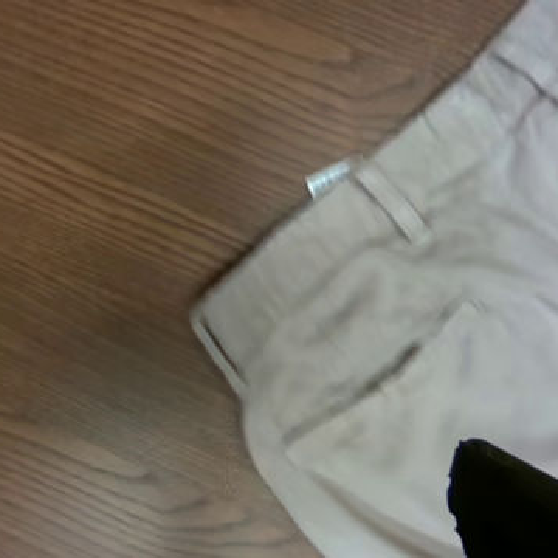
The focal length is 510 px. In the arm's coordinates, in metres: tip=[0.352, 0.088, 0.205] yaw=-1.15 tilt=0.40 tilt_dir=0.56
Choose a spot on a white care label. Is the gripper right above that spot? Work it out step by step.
White care label: pixel (332, 172)
Spot straight below the gripper: (233, 314)
Offset right in the image ≈ 0.057 m
Offset up in the image ≈ 0.085 m
Image right, in the arm's axes = (cos(yaw), sin(yaw)) = (cos(-1.15), sin(-1.15)) = (0.408, -0.913)
Image up, in the arm's axes = (-sin(yaw), cos(yaw)) = (0.913, 0.408)
Move = offset right · image right + offset up · image up = 0.057 · (0.408, -0.913) + 0.085 · (0.913, 0.408) = (0.101, -0.017) m
Target = tip + move = (0.352, 0.088) + (0.101, -0.017) = (0.453, 0.071) m
Length of the move = √(0.101² + (-0.017)²) = 0.102 m
Lined up (within 0.02 m)? 0.102 ≥ 0.02, so no
